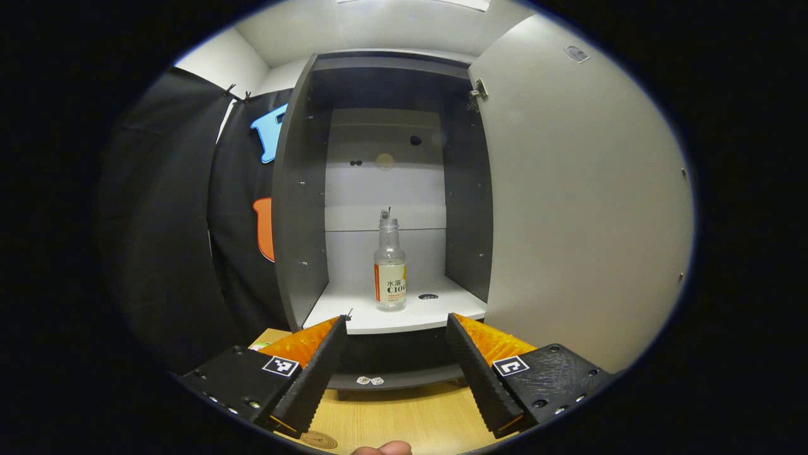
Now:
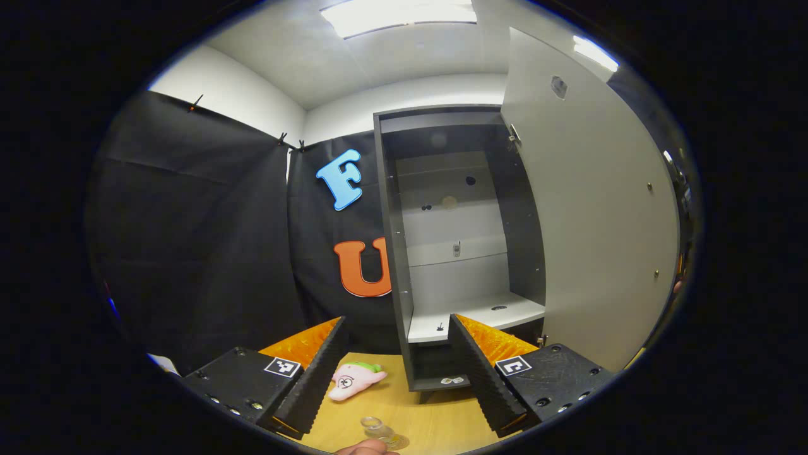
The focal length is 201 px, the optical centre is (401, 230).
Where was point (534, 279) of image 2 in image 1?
[475, 265]
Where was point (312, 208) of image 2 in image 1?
[238, 160]
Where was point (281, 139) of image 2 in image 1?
[228, 90]
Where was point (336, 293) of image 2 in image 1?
[251, 257]
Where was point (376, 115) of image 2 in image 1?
[316, 54]
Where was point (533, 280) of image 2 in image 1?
[473, 267]
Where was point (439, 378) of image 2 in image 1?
[355, 376]
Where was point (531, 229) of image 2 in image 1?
[480, 202]
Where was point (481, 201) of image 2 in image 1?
[424, 164]
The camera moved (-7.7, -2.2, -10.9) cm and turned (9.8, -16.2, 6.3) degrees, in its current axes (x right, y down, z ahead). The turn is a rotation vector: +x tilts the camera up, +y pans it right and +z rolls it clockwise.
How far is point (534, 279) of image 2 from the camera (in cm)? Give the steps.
Same point in image 1: (475, 265)
Lens distortion: too large to triangulate
Depth by eye ≈ 44.3 cm
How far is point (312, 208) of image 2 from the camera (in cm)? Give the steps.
Same point in image 1: (238, 160)
Lens distortion: too large to triangulate
Depth by eye ≈ 94.6 cm
